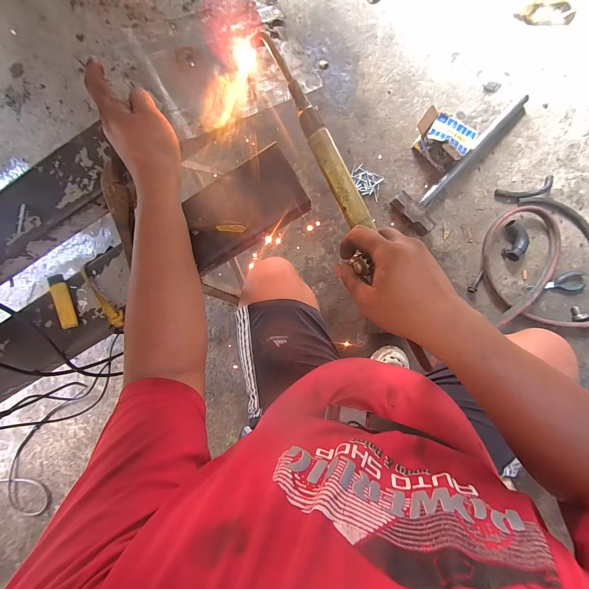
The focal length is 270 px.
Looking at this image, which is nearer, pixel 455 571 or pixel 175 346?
pixel 455 571

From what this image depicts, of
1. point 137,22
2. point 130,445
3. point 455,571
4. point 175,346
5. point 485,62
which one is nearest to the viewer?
point 455,571

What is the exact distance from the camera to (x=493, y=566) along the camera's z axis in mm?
176

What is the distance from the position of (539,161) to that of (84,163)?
113.3 cm

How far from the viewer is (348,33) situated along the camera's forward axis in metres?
0.839

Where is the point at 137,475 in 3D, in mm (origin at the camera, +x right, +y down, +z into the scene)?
(-131, 150, 224)

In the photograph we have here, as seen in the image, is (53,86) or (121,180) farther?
(53,86)

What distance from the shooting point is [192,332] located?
0.347 metres

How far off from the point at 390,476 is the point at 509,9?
1.248m

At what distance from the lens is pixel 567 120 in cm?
78.2

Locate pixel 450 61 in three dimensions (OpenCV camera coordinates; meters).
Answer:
(0.466, -0.700, 0.808)

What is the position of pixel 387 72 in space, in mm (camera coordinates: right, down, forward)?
(286, -684, 831)

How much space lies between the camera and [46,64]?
0.969m

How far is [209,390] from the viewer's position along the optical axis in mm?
918

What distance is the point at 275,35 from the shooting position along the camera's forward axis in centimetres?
40.3

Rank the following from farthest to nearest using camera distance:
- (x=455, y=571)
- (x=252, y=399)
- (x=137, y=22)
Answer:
1. (x=137, y=22)
2. (x=252, y=399)
3. (x=455, y=571)

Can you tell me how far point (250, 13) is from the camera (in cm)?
39.6

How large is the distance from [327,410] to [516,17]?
3.967ft

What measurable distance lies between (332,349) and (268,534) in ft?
1.338

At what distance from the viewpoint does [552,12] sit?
76.9 cm

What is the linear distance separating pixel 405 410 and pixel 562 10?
1210 mm

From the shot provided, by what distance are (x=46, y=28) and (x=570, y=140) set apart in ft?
5.802
